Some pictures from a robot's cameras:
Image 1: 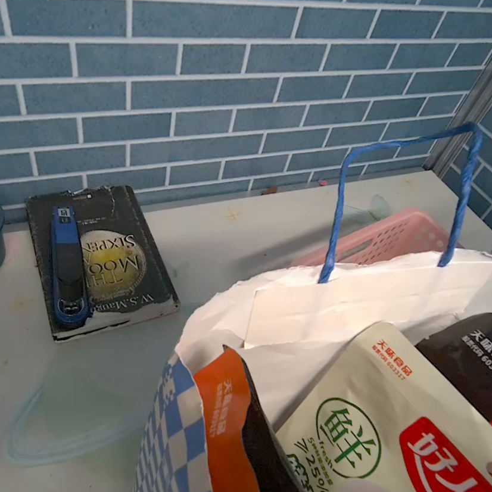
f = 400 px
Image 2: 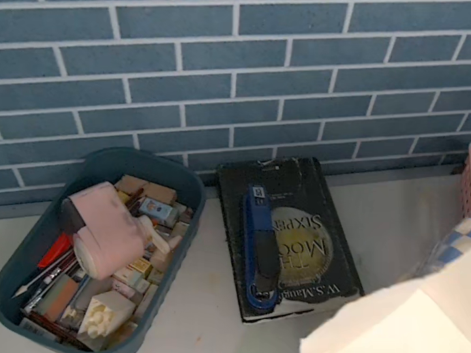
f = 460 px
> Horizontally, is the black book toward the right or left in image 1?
left
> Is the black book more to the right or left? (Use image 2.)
right
